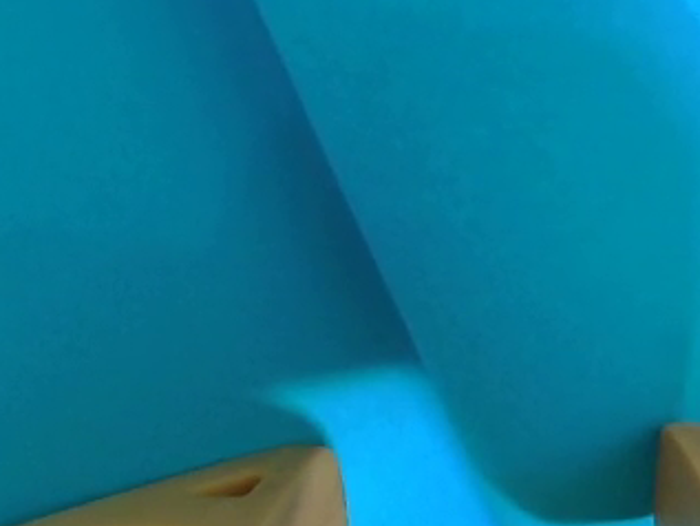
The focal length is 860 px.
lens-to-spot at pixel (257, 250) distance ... 7.9 cm
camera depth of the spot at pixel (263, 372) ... 8.5 cm
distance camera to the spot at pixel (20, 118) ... 6.6 cm
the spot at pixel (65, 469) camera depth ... 8.1 cm
